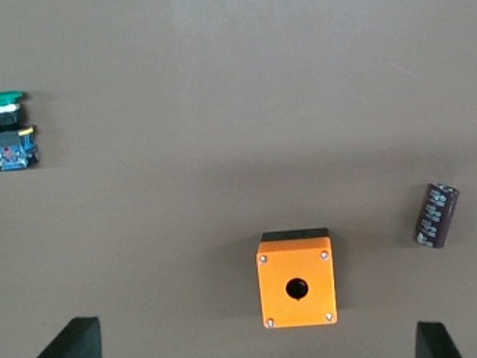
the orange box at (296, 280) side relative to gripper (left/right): right
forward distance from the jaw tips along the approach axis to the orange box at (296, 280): 350 mm
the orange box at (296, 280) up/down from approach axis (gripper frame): down by 120 mm
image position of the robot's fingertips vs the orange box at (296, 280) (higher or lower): lower
